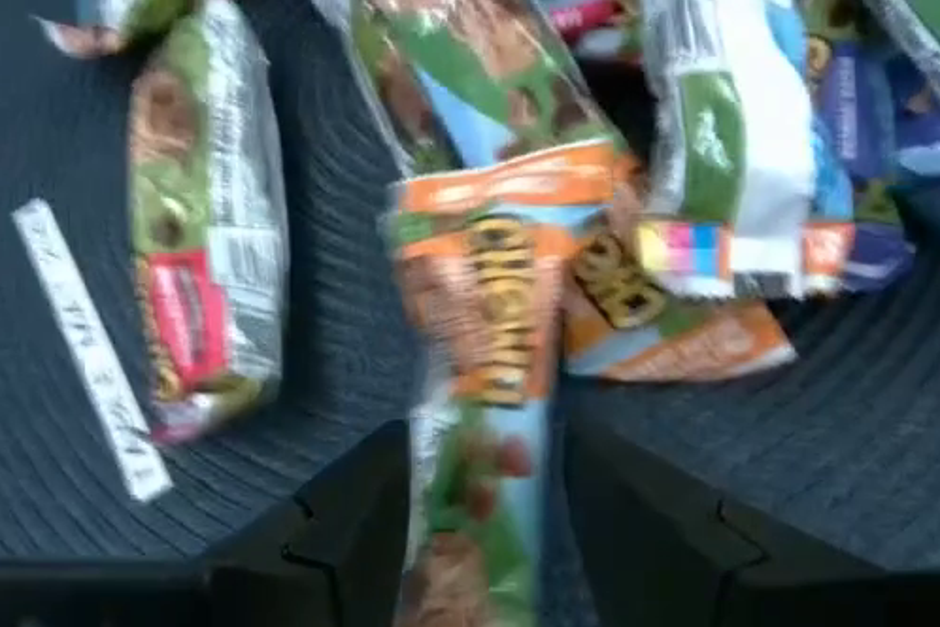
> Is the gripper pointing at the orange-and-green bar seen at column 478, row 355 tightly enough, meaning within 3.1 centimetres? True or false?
true
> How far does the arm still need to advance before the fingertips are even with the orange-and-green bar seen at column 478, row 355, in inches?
About 0.2 inches, forward only.
